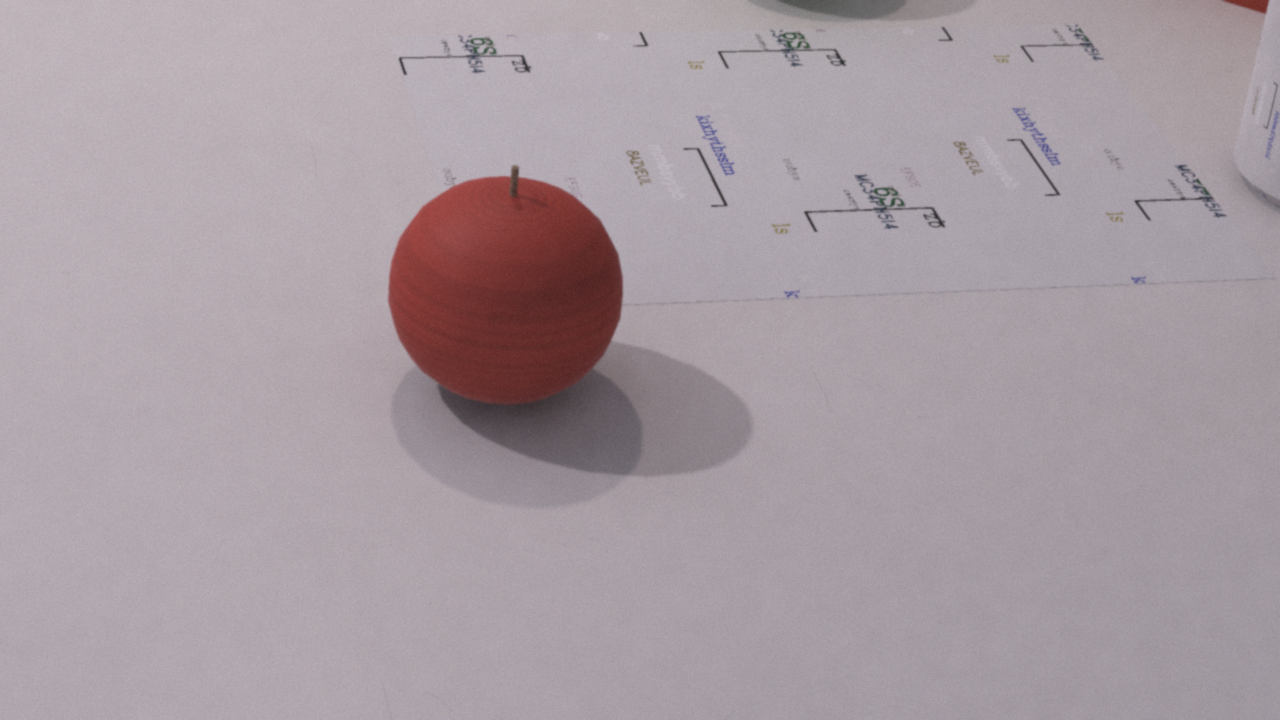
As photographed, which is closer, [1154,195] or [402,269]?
[402,269]

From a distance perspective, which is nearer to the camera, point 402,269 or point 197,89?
point 402,269

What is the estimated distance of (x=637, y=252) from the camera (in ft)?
3.295

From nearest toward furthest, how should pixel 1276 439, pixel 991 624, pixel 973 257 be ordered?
pixel 991 624
pixel 1276 439
pixel 973 257

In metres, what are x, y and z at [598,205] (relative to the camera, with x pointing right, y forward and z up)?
(-0.015, 1.031, 0.057)

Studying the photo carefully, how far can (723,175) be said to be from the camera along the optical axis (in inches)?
41.68

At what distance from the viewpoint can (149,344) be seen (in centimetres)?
92.5

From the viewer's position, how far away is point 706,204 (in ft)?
3.408

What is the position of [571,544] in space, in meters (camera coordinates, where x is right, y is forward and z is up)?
(-0.021, 0.853, -0.056)

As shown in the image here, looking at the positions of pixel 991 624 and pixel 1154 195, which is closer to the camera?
pixel 991 624

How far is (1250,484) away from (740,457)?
0.168m

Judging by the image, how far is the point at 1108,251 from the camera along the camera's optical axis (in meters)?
1.036

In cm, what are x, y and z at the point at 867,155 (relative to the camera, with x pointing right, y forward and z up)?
(8.8, 108.3, 7.9)

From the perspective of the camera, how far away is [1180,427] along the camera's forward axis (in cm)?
94.0

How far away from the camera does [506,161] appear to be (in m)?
1.053

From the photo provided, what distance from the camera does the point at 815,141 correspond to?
42.87 inches

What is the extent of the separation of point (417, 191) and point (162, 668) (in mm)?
288

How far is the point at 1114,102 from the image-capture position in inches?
44.94

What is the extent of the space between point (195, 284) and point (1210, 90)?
445 mm

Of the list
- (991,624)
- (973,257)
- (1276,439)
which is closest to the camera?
(991,624)

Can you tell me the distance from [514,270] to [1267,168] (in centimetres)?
34.6

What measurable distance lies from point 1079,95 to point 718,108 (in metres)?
0.154

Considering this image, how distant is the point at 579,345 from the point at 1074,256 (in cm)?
23.3
